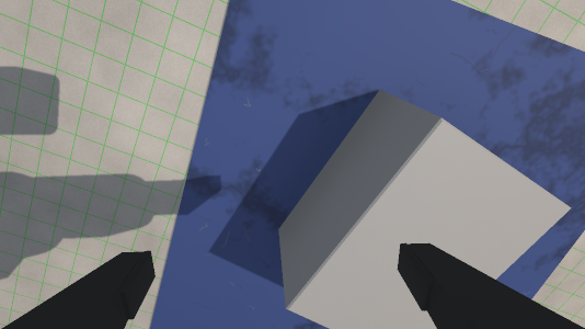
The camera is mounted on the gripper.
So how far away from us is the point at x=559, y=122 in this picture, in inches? I'd say 7.7 inches.
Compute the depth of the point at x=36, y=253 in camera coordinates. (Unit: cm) It's 19.9 centimeters away.
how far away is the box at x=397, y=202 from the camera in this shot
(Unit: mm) About 130 millimeters.
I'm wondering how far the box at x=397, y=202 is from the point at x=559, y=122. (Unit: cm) roughly 13.7 centimeters
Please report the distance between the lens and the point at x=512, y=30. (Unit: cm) The camera is 17.4 centimeters from the point at x=512, y=30.
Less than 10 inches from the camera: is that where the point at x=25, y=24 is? yes
